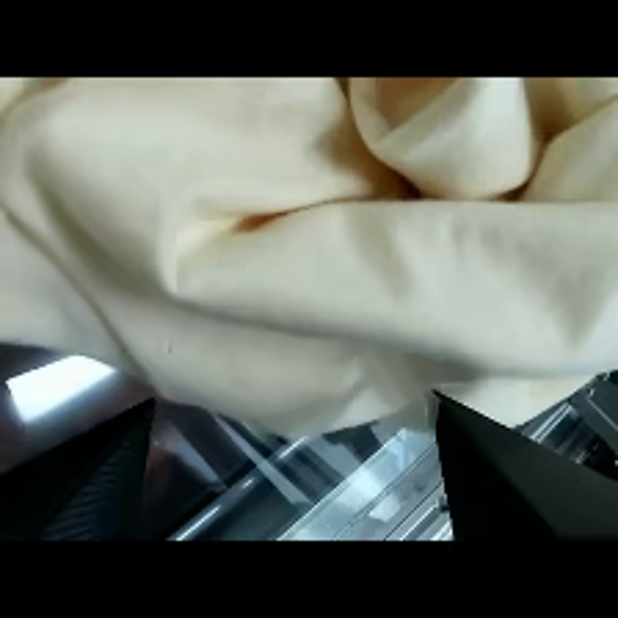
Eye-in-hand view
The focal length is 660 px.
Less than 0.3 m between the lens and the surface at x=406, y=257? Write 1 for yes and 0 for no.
1
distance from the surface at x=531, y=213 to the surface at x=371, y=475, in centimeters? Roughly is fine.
21
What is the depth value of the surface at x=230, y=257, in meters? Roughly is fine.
0.14
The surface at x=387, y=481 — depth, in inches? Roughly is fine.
13
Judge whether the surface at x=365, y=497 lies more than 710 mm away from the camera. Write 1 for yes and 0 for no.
0
